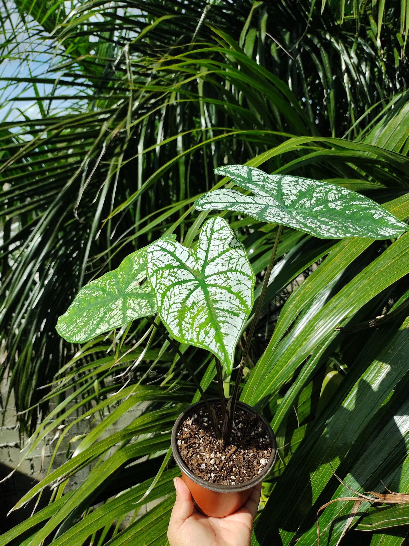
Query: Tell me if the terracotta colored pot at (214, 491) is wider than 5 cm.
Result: yes
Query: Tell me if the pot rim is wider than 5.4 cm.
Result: yes
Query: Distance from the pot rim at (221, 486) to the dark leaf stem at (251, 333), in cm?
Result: 15.9
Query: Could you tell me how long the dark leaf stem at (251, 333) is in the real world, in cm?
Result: 21.9
